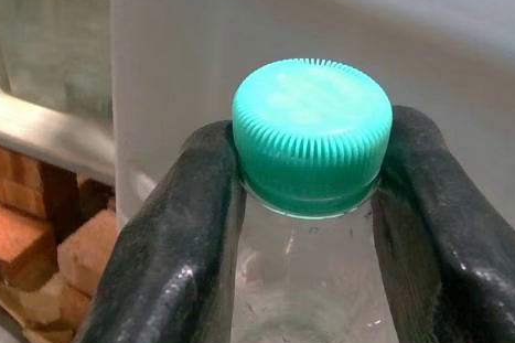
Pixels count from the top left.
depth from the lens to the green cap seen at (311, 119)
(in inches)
~3.0 in
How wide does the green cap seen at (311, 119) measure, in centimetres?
~2.7 cm
